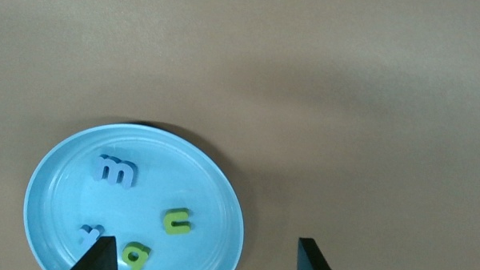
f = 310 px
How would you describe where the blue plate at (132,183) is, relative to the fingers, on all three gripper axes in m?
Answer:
left by 0.077 m, up by 0.010 m, forward by 0.122 m
